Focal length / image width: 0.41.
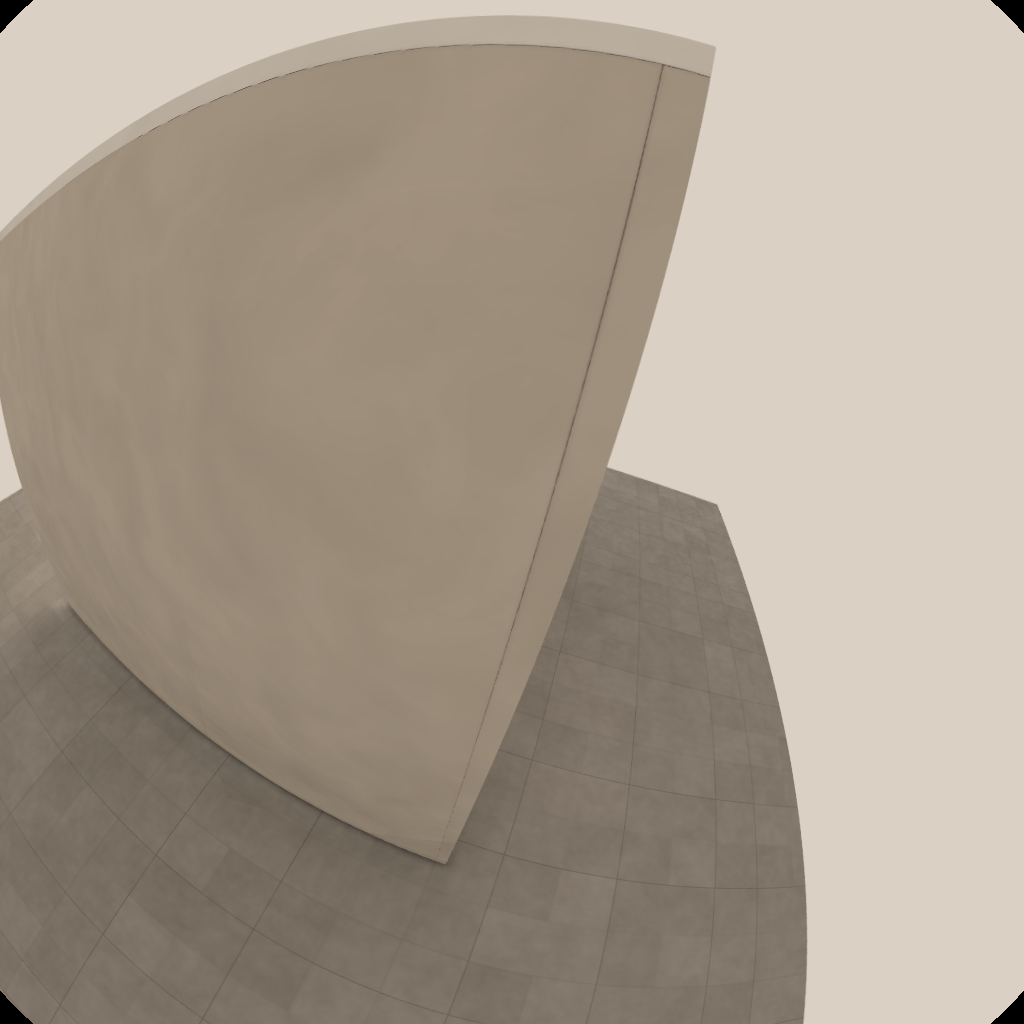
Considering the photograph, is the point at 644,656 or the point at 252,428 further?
the point at 644,656

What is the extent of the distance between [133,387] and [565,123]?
921 millimetres

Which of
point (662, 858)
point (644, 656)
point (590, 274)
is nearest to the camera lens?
point (590, 274)

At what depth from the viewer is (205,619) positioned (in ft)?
3.013

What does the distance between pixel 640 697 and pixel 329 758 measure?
2161 millimetres

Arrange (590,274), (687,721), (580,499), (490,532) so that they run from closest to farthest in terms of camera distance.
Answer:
(590,274)
(580,499)
(490,532)
(687,721)

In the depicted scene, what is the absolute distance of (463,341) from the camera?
0.434 meters

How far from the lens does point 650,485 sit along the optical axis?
5.808m

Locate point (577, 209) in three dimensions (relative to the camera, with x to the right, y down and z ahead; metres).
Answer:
(0.065, -0.298, 0.340)

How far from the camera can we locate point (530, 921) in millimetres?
1288

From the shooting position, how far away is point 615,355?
1.317ft

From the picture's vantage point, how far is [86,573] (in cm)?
126.9

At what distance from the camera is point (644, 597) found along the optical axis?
3.589 meters

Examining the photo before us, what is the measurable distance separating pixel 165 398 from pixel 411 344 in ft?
1.859

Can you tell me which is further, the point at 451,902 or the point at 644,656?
the point at 644,656

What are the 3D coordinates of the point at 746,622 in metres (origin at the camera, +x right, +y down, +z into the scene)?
(2.246, 1.058, 3.528)

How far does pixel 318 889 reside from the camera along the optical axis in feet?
3.972

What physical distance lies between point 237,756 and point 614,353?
240.1 cm

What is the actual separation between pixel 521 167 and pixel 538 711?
2.608 metres

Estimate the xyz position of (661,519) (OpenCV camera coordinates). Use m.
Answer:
(1.834, 0.092, 4.968)

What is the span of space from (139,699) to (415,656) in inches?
94.35

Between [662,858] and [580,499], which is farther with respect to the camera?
[662,858]

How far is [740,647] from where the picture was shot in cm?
321.2
